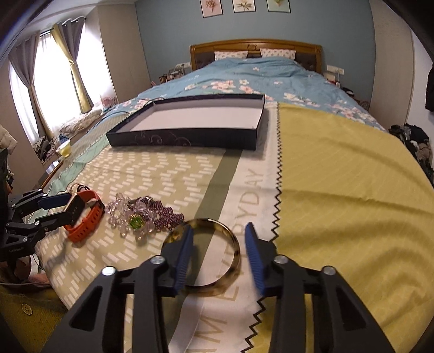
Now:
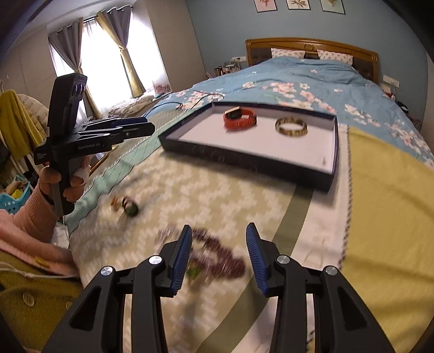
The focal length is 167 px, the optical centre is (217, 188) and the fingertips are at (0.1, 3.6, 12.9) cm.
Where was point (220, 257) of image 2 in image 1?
[162, 214]
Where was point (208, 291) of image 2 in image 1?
[154, 242]
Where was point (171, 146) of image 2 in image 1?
[117, 141]
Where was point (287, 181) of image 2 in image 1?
[218, 148]
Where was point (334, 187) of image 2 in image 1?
[263, 146]
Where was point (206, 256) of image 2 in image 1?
[150, 213]
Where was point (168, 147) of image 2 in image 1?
[115, 143]
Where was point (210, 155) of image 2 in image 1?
[150, 139]
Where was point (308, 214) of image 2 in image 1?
[238, 166]
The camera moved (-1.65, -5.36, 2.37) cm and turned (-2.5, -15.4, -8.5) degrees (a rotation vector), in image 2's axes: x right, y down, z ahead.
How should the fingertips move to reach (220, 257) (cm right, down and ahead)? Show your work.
Match in image 1: (162, 214)
Lens distortion: too large to triangulate
Estimated depth ~ 14.7 cm
Right of the camera ~ 0.2 cm
Down from the camera ~ 6.5 cm
Offset = (right, down, depth) - fingertips = (0.2, 6.5, 14.7) - (0.1, 3.6, 12.9) = (0.1, 2.9, 1.8) cm
Would the fingertips close on that exact spot? no
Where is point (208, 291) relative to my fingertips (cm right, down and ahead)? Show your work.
Match in image 1: (154, 242)
Lens distortion: too large to triangulate
Estimated depth ~ 12.5 cm
Right of the camera ~ -0.8 cm
Down from the camera ~ 9.0 cm
Offset = (right, down, depth) - fingertips = (-0.8, 9.0, 12.5) - (0.1, 3.6, 12.9) = (-0.9, 5.4, -0.4) cm
Would the fingertips close on that exact spot? no
